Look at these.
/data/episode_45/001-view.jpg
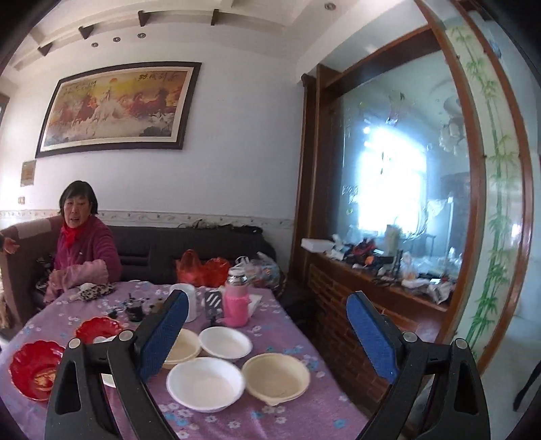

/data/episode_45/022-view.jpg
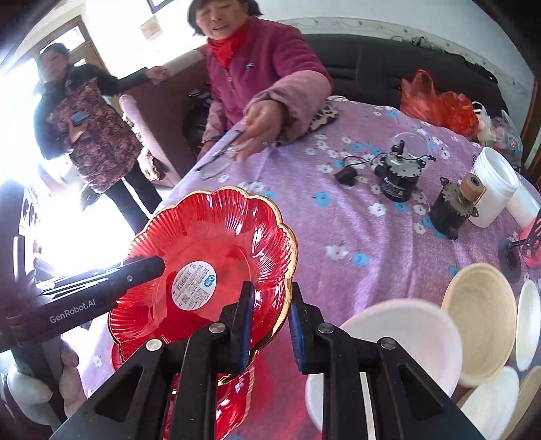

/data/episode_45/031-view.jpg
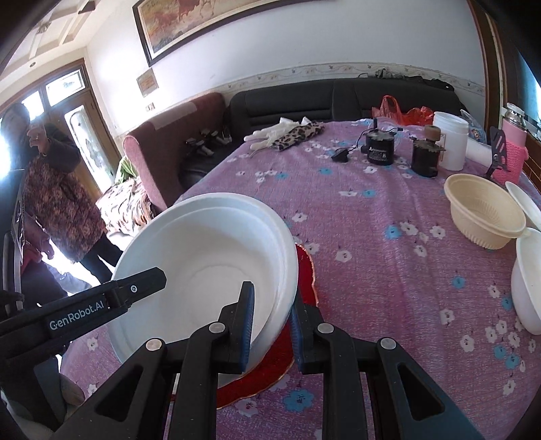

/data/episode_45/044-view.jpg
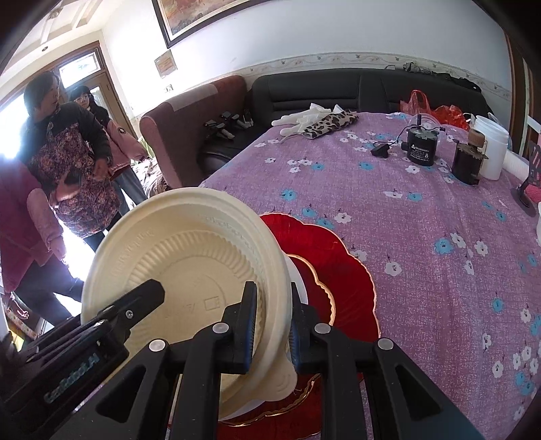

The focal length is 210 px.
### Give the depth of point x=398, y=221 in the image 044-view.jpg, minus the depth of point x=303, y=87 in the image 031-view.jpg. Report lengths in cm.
-97.5

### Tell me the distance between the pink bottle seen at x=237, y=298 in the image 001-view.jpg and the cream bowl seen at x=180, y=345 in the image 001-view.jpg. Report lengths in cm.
22.2

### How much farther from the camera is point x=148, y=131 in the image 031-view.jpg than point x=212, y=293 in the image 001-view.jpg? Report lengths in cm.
40.1

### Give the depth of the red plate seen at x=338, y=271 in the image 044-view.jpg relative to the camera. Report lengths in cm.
15.2

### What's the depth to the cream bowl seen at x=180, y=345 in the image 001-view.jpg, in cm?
46.6

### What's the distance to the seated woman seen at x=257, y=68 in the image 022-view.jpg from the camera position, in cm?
49.3

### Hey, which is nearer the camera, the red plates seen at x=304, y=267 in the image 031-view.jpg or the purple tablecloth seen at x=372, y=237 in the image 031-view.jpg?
red plates

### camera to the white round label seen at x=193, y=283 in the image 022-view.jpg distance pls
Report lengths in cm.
15.9

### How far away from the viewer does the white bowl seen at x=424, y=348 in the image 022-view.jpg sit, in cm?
13.8

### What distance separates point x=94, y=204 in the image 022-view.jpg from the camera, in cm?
193.4

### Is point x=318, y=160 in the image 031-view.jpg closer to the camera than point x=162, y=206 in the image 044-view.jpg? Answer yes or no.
no

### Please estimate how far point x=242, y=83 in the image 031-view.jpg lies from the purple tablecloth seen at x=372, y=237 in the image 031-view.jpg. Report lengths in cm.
180.5

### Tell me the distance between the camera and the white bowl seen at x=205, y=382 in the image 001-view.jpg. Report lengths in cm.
36.1

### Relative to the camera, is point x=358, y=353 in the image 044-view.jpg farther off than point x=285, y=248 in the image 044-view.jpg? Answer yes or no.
no

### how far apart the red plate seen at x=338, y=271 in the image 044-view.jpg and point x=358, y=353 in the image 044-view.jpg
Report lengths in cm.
9.3

